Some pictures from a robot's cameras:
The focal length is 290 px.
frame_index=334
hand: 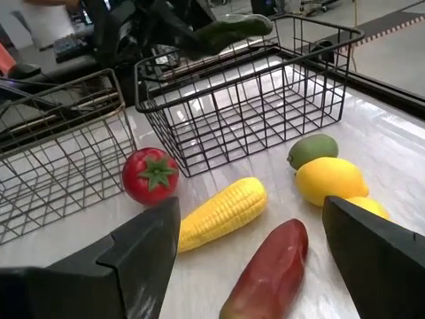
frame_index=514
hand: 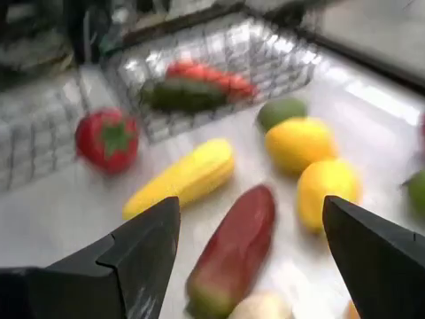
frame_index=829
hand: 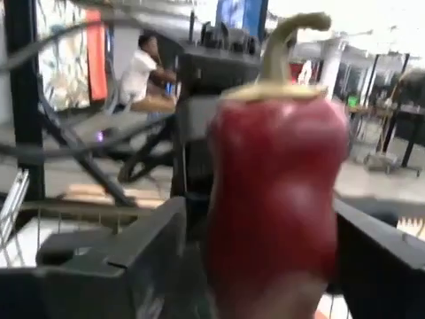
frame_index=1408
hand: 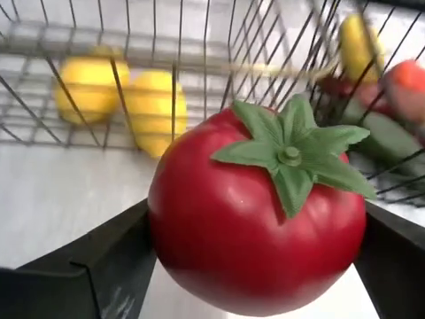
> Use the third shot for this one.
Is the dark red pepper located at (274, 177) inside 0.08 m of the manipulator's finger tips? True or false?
True.
